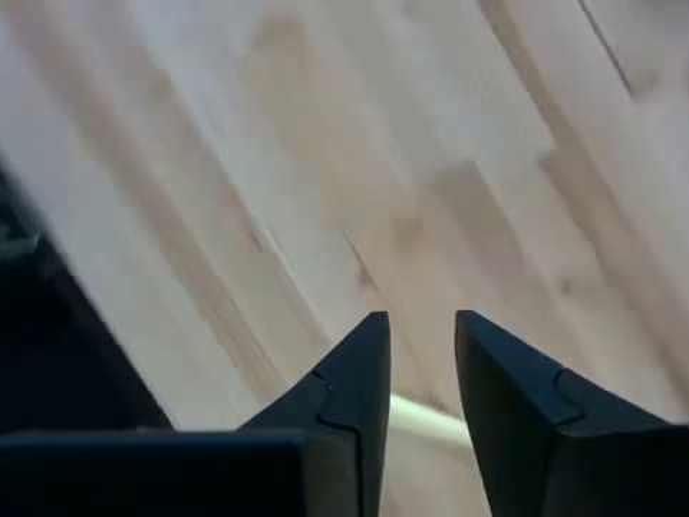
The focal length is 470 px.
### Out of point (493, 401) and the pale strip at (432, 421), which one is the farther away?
pale strip at (432, 421)

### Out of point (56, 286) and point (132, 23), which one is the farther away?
point (56, 286)

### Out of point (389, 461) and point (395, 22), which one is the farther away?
point (389, 461)

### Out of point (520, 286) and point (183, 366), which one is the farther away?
point (183, 366)

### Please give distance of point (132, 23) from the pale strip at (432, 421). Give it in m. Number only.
0.31

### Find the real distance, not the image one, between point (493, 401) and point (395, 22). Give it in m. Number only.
0.24

